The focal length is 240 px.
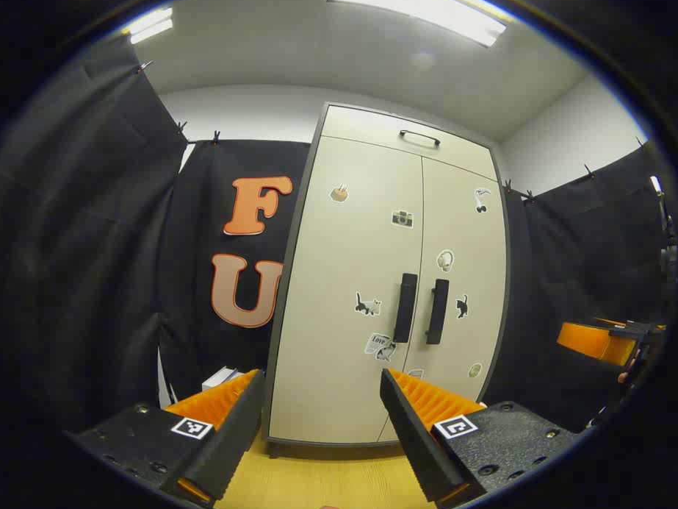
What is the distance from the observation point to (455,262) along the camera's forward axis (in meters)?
0.481

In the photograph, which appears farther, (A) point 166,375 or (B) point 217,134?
(B) point 217,134

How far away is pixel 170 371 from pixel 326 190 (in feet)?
3.364

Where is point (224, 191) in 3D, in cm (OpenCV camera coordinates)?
(-50.6, -32.1, 92.3)

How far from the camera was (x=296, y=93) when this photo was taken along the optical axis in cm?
148.2

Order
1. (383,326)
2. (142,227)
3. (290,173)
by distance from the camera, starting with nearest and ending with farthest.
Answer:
(383,326)
(142,227)
(290,173)

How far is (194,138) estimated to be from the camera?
98.6 cm

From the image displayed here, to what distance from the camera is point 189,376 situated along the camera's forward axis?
73.1 centimetres

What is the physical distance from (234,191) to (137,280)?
0.597 m

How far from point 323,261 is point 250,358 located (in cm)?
66.6

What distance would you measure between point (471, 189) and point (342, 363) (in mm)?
567

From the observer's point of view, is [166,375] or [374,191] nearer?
[374,191]

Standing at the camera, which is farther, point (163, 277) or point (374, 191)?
point (163, 277)

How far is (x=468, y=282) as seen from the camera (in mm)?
476

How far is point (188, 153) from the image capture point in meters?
0.946

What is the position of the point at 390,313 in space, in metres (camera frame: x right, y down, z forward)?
(0.102, 0.131, 0.439)

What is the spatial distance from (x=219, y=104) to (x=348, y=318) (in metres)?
1.999

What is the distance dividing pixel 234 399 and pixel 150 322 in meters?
0.923

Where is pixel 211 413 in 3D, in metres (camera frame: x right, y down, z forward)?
(-0.060, 0.088, 0.075)

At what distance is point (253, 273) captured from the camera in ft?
2.801

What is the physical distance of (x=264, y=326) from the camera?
0.827 m

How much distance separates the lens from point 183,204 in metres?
0.864

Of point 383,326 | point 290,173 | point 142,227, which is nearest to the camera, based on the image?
point 383,326
